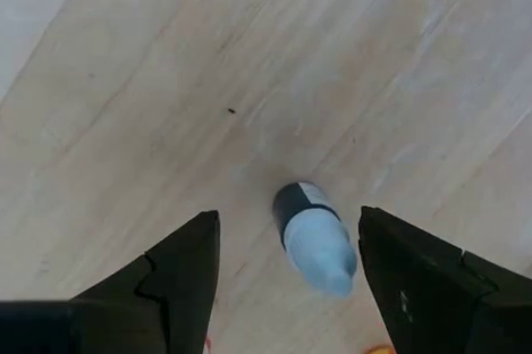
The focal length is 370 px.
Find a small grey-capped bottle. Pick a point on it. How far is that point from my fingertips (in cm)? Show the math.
Where the fingertips would meet: at (286, 217), depth: about 11.0 cm
Small grey-capped bottle: at (313, 234), depth: about 9.8 cm
Forward = object depth - fingertip depth = 9.8 - 11.0 = -1.2 cm
Right of the fingertips: about 0.6 cm
Down from the fingertips: about 0.2 cm
Straight-line distance = sqrt(forward^2 + right^2 + down^2) = sqrt((-1.2)^2 + 0.6^2 + 0.2^2) = 1.4 cm
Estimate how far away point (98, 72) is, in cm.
11.2
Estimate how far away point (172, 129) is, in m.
0.118
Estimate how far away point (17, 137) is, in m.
0.115
